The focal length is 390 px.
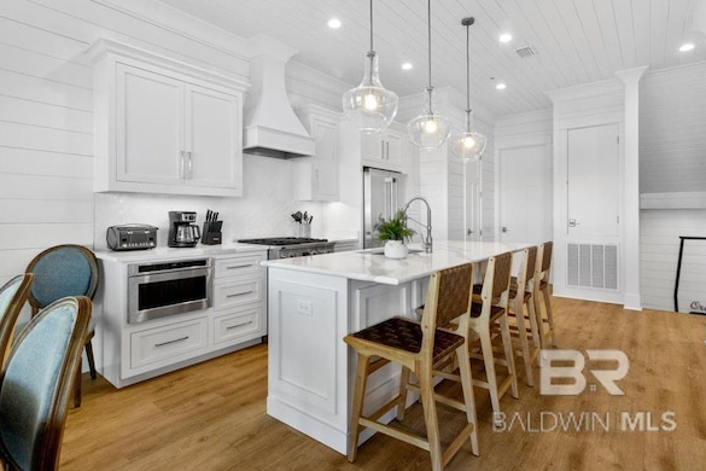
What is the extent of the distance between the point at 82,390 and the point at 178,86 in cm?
241

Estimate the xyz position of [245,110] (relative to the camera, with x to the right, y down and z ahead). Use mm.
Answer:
(-1111, -1298, 4022)

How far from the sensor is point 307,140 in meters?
4.22

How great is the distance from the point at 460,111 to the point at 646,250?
364 cm

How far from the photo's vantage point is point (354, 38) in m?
3.94

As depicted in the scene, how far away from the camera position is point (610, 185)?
17.3 feet

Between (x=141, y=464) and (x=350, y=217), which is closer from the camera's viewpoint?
(x=141, y=464)

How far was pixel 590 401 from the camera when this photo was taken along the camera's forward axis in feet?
8.25

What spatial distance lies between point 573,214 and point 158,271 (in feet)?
17.7

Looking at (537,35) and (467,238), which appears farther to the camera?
(467,238)

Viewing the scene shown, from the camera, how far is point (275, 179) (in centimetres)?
443

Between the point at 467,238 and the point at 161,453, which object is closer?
the point at 161,453

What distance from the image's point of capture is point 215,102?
3532mm

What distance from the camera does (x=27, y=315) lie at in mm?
2792

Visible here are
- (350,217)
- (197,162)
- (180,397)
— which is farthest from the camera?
(350,217)

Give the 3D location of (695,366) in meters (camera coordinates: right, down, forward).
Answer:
(2.70, 1.03, 3.03)

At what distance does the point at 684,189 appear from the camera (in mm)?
5401

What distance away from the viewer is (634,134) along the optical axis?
4.80 metres

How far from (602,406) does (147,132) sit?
3789 mm

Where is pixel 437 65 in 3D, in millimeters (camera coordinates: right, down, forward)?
(1022, -2049, 4629)

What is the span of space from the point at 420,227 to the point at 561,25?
298cm

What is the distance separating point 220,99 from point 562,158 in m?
4.76

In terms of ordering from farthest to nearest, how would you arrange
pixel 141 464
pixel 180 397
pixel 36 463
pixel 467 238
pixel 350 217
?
1. pixel 467 238
2. pixel 350 217
3. pixel 180 397
4. pixel 141 464
5. pixel 36 463
